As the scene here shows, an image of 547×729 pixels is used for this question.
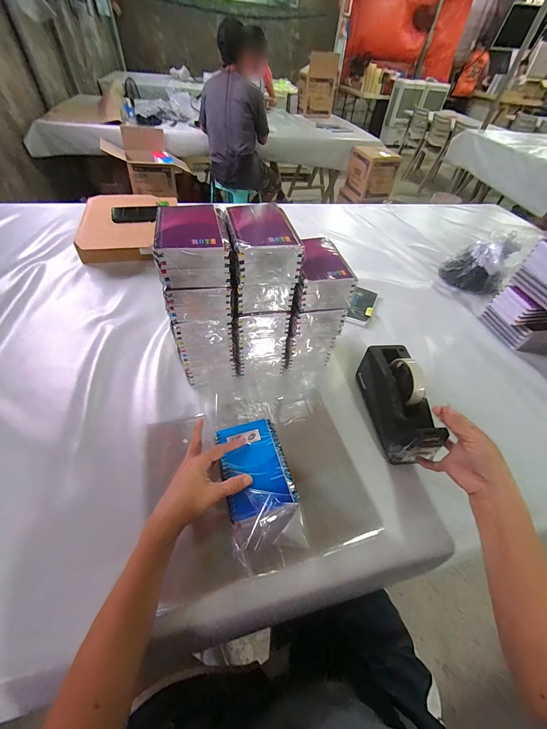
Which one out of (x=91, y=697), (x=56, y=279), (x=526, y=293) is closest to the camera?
(x=91, y=697)

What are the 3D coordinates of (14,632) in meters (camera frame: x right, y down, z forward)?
(-0.295, 0.305, 0.314)

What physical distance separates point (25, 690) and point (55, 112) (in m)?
2.779

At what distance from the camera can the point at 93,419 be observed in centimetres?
48.0

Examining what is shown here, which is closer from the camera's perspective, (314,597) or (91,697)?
(91,697)

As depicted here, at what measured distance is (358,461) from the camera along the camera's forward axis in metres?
0.472

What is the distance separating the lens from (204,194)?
223.9 cm

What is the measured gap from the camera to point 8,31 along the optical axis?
1.555m

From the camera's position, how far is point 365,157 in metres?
2.053

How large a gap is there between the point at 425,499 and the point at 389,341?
37.1 centimetres

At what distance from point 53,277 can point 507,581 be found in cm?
101.8

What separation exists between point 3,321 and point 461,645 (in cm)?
162.9

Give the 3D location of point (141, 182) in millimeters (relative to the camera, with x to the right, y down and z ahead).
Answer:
(-803, -1109, 1680)

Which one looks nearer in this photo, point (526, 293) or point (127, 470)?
point (127, 470)

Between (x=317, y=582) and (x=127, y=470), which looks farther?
(x=127, y=470)

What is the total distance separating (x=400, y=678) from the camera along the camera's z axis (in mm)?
413

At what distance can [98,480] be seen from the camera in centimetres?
41.8

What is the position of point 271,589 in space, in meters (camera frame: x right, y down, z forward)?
(-0.003, 0.283, 0.347)

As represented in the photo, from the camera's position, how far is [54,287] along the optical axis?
0.692 metres

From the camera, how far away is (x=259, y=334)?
481 millimetres

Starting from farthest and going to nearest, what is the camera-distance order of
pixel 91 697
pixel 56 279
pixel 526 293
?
pixel 56 279 → pixel 526 293 → pixel 91 697

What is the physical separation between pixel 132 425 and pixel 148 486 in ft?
0.352

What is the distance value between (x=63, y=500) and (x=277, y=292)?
0.440 meters
